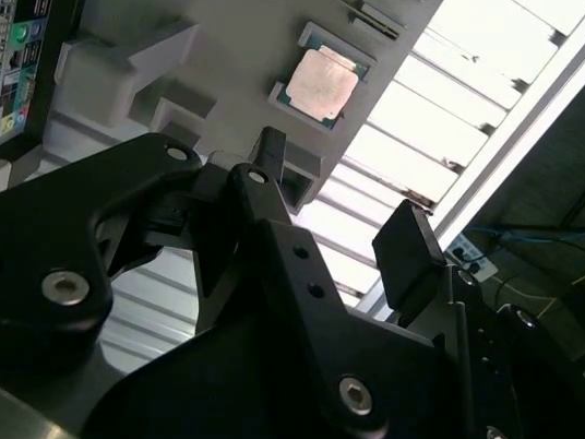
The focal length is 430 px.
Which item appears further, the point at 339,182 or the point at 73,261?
the point at 339,182

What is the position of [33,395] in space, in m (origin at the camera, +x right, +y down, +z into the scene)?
(-0.033, 0.023, 0.057)

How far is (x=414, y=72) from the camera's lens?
32.0cm

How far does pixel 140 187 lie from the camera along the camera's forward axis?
90 mm

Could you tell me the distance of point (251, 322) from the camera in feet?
0.25

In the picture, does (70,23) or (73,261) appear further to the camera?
(70,23)

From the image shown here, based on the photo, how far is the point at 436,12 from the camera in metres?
0.29

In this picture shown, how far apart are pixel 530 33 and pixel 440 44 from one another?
6.6 cm

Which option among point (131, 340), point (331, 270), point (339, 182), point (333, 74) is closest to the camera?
point (333, 74)

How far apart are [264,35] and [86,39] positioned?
12.6 cm

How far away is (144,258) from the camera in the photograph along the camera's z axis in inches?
3.93

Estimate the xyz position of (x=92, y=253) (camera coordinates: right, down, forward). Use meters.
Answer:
(-0.032, 0.005, 0.070)

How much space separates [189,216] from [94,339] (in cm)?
4.6

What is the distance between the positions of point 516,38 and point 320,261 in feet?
1.00

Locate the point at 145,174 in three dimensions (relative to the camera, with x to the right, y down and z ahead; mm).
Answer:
(-32, -10, 94)

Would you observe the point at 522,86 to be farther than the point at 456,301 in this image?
Yes

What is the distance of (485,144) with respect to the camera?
34.6 cm

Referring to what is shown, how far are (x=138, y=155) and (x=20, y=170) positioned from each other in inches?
11.60

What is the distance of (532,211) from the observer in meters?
1.28

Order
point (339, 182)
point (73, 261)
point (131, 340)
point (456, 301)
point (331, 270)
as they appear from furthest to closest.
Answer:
point (131, 340) → point (331, 270) → point (339, 182) → point (456, 301) → point (73, 261)

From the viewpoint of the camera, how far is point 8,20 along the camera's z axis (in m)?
0.26

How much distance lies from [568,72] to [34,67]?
1.296 feet

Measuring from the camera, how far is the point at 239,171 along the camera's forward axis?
0.11 meters
